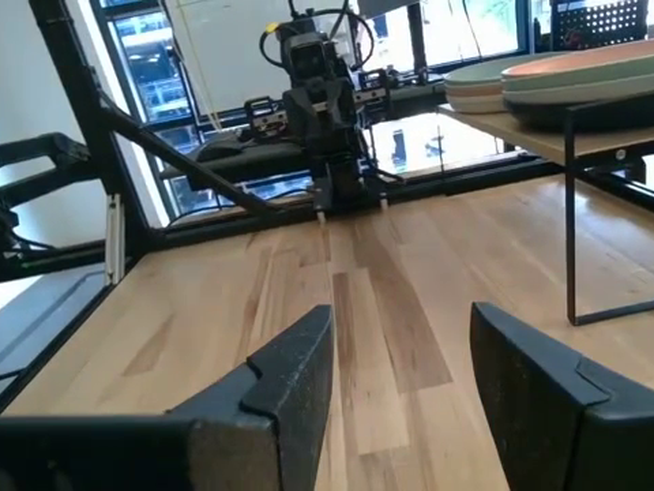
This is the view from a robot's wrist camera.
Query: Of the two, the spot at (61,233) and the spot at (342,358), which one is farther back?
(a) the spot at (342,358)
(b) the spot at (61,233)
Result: (b)
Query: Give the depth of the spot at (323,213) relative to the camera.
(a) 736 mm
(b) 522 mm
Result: (a)
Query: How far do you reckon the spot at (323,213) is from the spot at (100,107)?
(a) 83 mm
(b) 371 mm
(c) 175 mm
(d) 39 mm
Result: (b)
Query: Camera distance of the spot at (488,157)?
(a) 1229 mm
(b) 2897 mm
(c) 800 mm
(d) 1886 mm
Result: (c)
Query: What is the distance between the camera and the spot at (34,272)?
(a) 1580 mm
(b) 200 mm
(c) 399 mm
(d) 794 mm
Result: (d)
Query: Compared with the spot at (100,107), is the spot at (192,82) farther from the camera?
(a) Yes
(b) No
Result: (a)
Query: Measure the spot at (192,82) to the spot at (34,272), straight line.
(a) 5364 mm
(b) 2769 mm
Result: (b)
